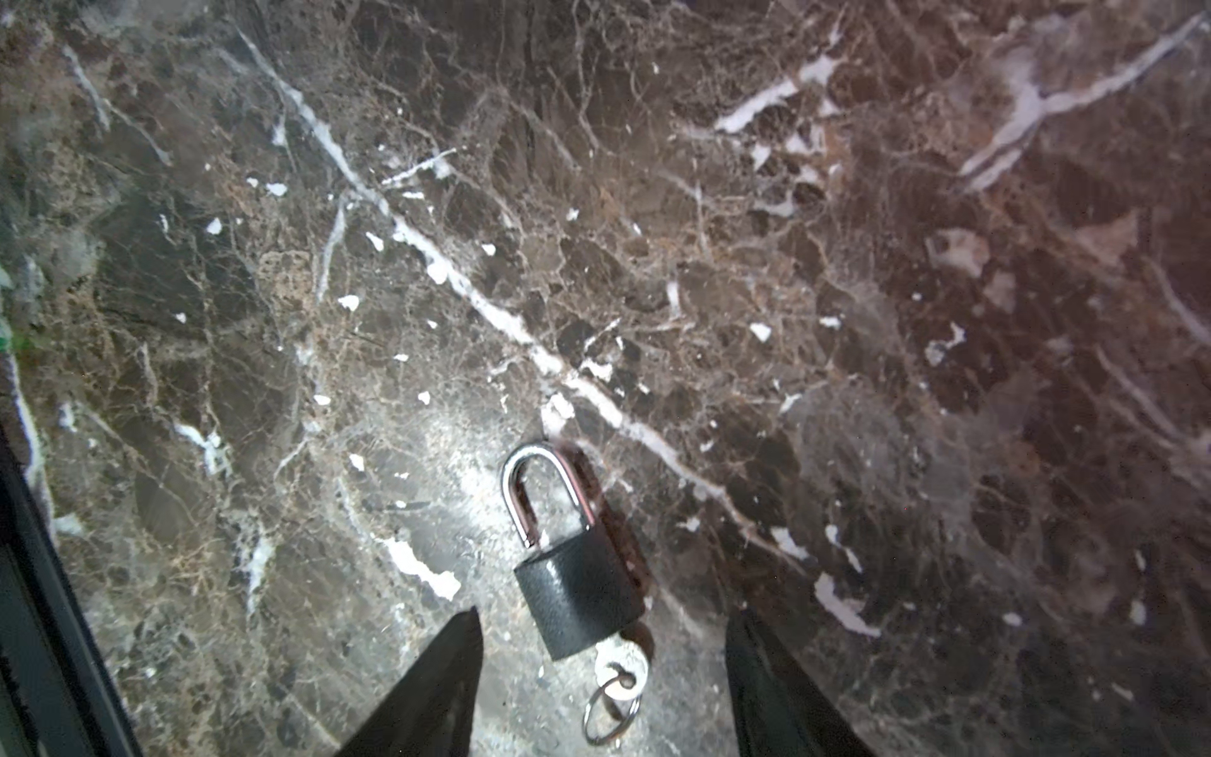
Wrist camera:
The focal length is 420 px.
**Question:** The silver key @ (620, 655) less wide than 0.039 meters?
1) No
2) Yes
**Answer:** 2

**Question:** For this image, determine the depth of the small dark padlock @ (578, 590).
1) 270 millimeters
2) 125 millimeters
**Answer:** 2

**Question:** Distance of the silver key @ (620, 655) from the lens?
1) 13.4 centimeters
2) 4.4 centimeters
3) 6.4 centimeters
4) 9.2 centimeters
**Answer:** 1

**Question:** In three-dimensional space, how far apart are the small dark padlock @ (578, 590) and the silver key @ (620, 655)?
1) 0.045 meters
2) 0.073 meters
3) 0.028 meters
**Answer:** 3

